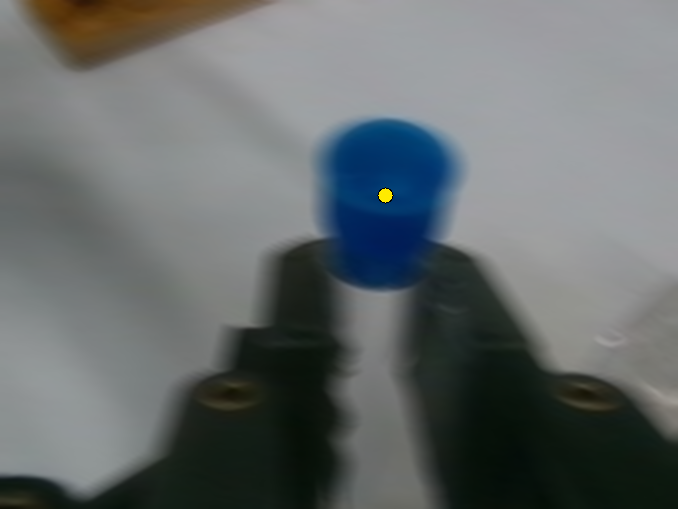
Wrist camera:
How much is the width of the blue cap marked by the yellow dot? 1.3cm
